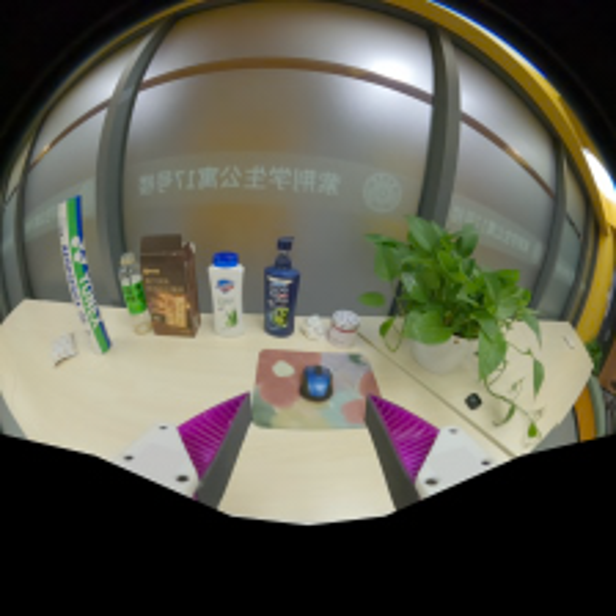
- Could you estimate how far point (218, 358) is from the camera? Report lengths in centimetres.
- 50 centimetres
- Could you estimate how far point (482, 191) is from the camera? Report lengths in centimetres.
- 60 centimetres
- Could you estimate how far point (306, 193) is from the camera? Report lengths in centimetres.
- 60 centimetres
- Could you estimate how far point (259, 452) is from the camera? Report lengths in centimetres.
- 33 centimetres
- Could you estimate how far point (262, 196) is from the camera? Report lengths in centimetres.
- 59 centimetres
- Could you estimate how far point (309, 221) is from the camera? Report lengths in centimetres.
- 64 centimetres
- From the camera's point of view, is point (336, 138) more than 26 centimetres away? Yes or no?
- yes
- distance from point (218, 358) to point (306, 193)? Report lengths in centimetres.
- 48 centimetres
